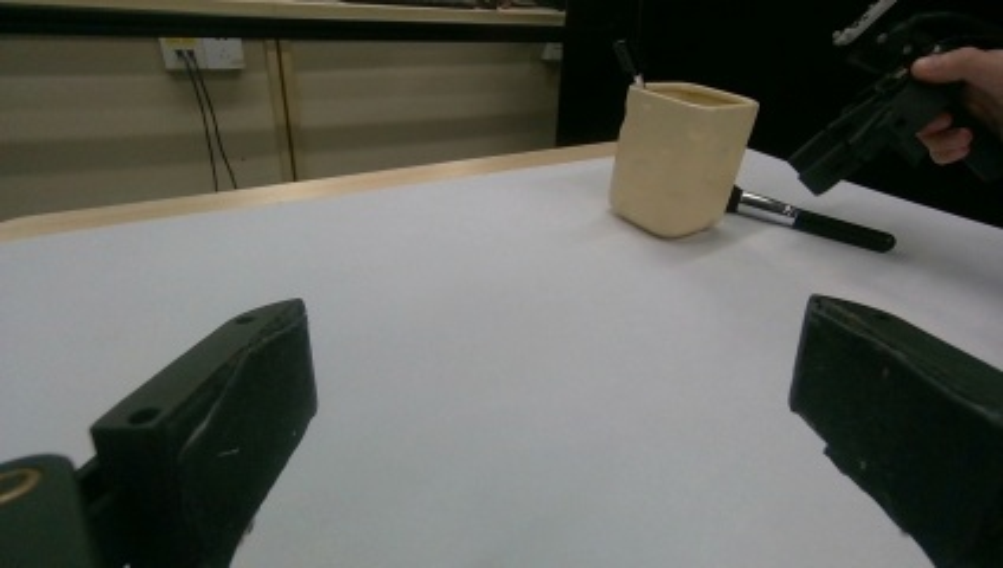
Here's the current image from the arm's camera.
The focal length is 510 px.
From the image, the width of the cream square cup is estimated at 9.3 cm.
Along the camera's viewing axis, the cream square cup is 36.9 cm out.
